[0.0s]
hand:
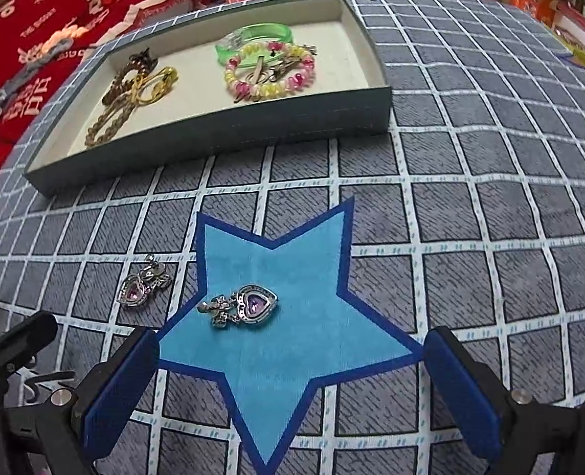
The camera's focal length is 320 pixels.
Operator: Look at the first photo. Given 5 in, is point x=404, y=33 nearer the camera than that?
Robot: No.
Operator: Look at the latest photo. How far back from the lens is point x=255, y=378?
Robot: 4.9 in.
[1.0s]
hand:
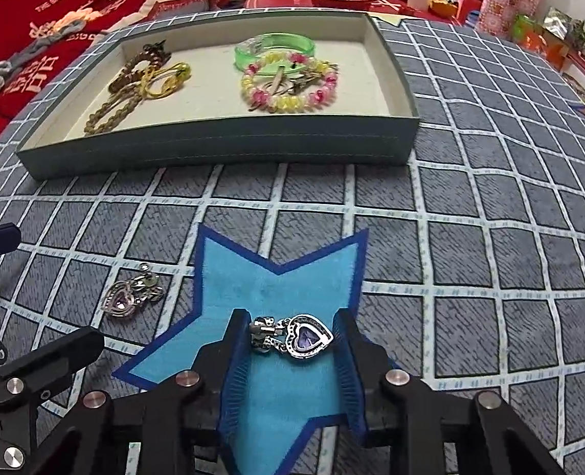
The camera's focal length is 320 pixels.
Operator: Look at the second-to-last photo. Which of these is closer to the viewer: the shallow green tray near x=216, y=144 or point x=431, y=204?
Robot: Point x=431, y=204.
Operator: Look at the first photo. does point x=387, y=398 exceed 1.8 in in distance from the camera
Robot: Yes.
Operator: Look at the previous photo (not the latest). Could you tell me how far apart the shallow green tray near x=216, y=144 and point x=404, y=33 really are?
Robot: 9.0 in.
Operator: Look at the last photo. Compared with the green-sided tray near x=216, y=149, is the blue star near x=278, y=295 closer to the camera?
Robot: Yes.
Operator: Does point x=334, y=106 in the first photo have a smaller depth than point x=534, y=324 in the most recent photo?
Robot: No.
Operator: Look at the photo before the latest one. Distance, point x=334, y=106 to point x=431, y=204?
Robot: 3.0 in.
